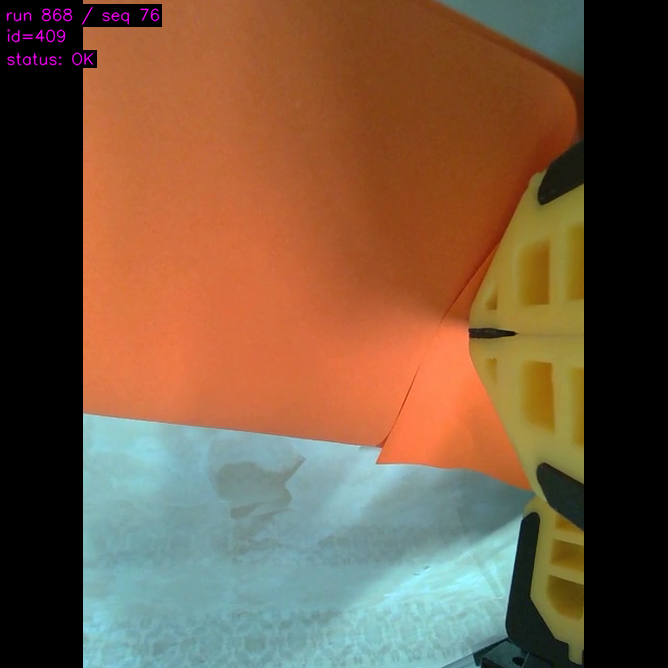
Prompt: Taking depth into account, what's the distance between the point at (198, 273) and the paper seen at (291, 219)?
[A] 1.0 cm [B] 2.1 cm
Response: B

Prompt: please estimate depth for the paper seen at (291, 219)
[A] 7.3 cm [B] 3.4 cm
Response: A

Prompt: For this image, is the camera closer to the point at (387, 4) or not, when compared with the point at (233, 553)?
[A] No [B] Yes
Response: B

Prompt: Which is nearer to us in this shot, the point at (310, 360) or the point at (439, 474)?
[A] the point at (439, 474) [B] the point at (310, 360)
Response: B

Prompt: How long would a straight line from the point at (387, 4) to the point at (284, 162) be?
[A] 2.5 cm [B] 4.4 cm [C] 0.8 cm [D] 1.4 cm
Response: A

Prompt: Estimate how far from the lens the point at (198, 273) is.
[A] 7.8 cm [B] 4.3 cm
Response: A

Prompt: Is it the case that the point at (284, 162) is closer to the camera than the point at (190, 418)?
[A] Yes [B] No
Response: A

